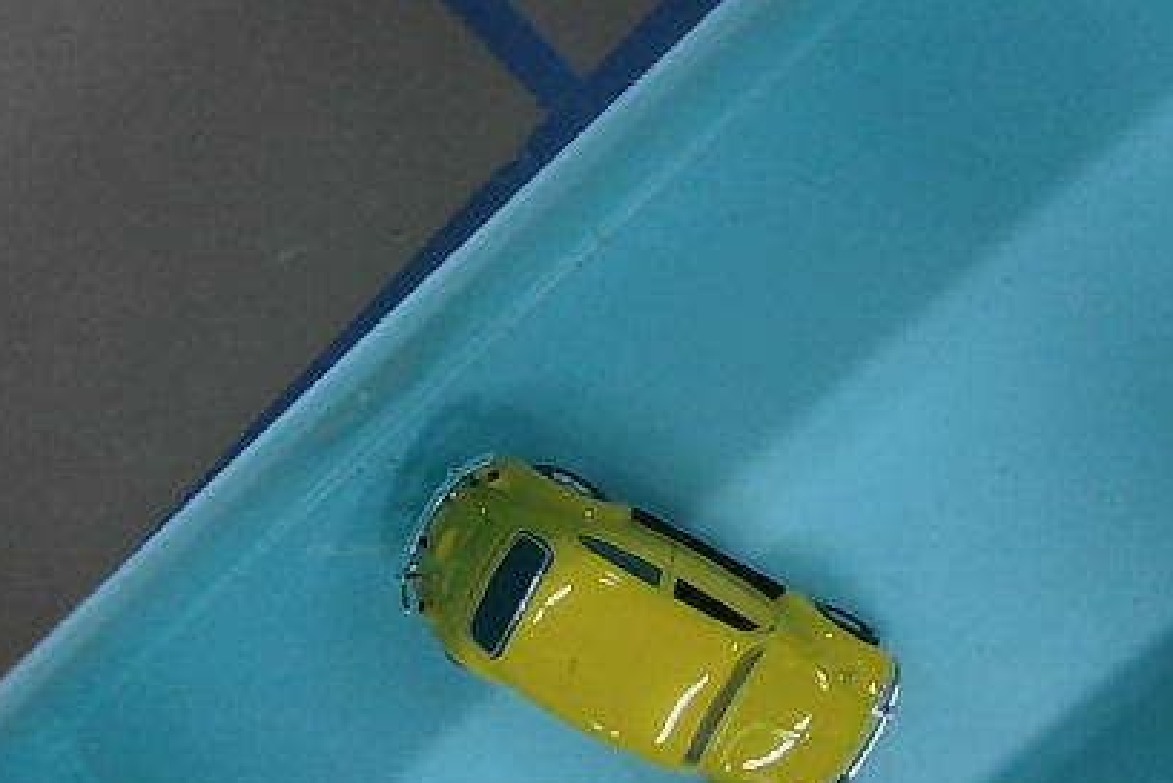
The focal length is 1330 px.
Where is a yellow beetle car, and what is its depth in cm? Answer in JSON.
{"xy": [566, 595], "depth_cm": 27.1}
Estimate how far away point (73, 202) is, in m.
0.283
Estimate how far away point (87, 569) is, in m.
0.301
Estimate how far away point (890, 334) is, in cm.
30.0
